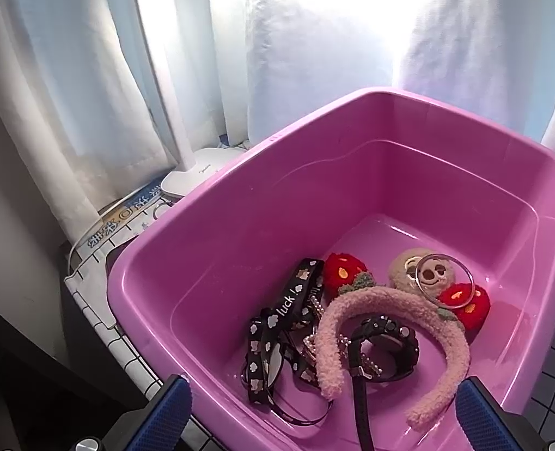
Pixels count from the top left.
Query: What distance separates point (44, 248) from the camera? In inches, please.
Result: I'd estimate 19.7 in.
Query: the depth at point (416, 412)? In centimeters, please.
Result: About 20.0 cm from the camera.
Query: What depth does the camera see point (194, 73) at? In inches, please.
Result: Roughly 22.0 in.
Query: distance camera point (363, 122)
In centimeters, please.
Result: I'd say 35.5 cm.
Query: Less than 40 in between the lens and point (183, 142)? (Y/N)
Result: Y
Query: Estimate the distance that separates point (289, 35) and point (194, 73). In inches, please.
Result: Around 10.1 in.
